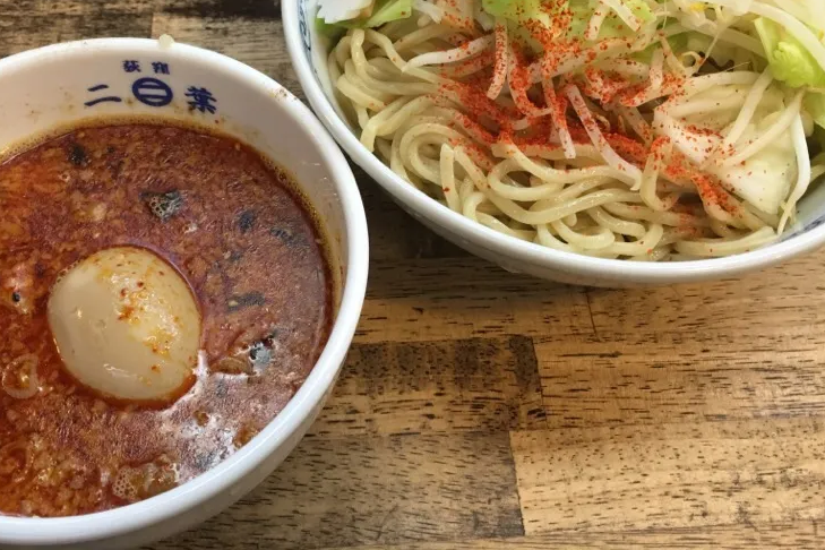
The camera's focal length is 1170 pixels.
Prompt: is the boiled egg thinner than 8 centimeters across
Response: yep

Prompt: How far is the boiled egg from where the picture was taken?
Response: 31.9 centimeters

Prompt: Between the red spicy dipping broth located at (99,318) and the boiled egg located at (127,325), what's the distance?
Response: 0.9 centimeters

